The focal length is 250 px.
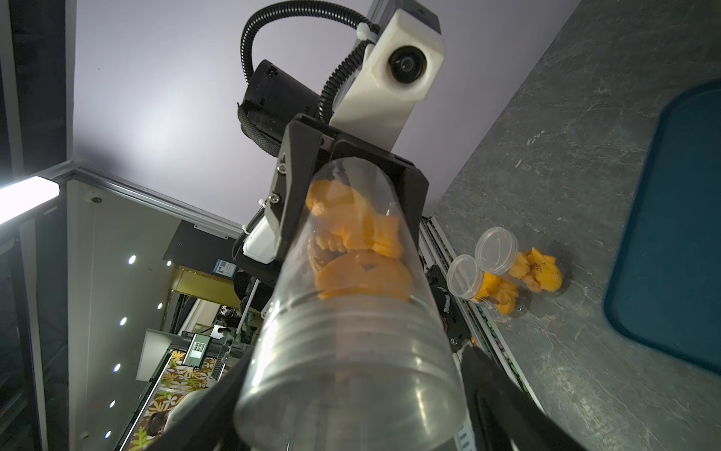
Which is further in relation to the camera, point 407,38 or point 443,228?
point 443,228

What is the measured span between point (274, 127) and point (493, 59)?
1.975 ft

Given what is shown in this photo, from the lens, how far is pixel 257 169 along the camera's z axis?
26.81 inches

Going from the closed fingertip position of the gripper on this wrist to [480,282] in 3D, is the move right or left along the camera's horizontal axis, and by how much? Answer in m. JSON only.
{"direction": "right", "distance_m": 0.176}

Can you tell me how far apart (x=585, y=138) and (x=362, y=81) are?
464 mm

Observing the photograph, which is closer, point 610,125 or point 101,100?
point 610,125

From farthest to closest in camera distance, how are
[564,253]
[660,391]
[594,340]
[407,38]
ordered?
[564,253] → [594,340] → [660,391] → [407,38]

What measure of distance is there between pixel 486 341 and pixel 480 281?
16.7 cm

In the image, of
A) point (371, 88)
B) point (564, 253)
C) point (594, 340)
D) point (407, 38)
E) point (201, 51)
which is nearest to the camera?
point (407, 38)

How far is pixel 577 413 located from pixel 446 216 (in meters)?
0.444

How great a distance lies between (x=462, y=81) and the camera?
611 mm

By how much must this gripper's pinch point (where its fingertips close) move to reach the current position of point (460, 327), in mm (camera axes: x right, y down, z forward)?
(197, 152, 415)

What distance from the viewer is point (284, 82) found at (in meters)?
0.231

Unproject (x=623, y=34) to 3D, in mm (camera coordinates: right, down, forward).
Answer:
(442, -292, 425)

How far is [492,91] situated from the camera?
24.52 inches

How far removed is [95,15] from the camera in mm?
523

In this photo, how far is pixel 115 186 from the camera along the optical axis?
664mm

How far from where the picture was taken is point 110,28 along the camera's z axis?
53.3 centimetres

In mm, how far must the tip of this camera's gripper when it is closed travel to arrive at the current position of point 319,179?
93

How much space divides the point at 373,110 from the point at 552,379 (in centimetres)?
41.4

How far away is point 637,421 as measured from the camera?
26.8cm

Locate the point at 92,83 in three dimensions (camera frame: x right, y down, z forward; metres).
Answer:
(-0.618, -0.289, 0.576)

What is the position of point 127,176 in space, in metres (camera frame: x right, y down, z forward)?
(-0.627, -0.107, 0.671)

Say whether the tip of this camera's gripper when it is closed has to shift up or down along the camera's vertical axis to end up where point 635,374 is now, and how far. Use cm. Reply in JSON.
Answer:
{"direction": "down", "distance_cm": 11.0}

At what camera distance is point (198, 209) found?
73.2cm

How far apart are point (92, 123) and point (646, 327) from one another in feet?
3.545

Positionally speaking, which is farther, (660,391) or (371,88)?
(660,391)
